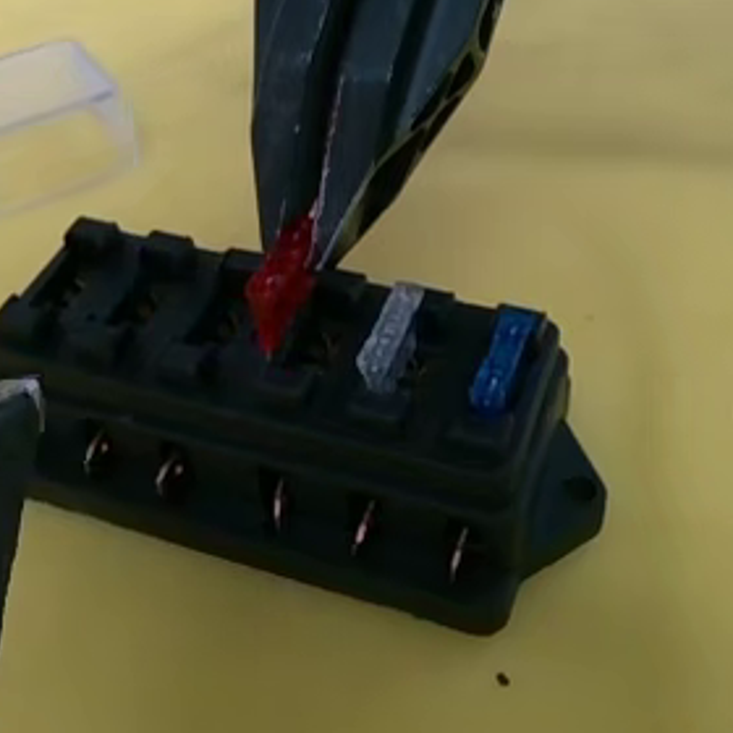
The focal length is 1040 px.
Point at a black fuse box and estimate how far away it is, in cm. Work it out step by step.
Pixel: (396, 498)
Edges: (253, 564), (342, 273)
Apparent span = √((342 − 253)² + (564 − 273)²) = 304 px
Physical span ≈ 4.7 cm
Depth = focal length × physical span / apparent span = 1040 × 4.7 / 304 = 16.1 cm
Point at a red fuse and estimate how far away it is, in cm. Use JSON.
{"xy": [281, 284], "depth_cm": 15.5}
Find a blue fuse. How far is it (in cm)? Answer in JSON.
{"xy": [514, 328], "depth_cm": 15.1}
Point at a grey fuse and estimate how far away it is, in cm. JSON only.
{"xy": [386, 354], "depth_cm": 15.0}
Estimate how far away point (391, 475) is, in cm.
14.7
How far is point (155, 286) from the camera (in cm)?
17.2
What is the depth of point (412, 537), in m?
0.152
